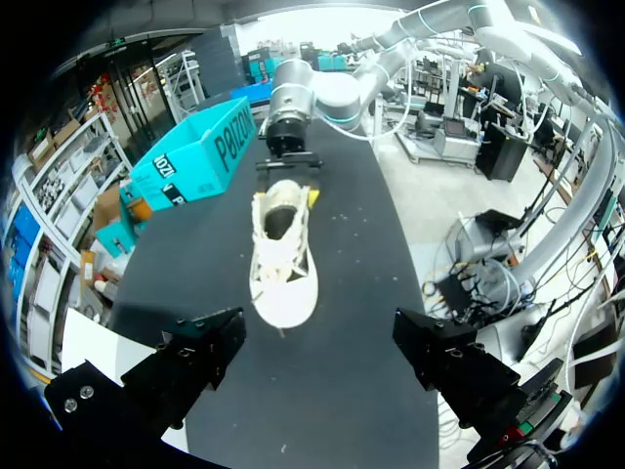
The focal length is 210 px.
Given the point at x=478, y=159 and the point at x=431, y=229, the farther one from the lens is the point at x=478, y=159.
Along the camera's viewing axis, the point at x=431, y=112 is 1796 mm out.
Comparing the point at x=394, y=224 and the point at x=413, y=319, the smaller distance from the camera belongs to the point at x=413, y=319.
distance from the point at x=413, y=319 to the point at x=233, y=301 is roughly 289 mm
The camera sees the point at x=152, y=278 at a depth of 343 mm.
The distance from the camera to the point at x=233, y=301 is 303 mm.
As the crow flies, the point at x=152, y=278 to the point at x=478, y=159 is 2574 mm.
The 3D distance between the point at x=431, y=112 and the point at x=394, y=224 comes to 2350 mm.
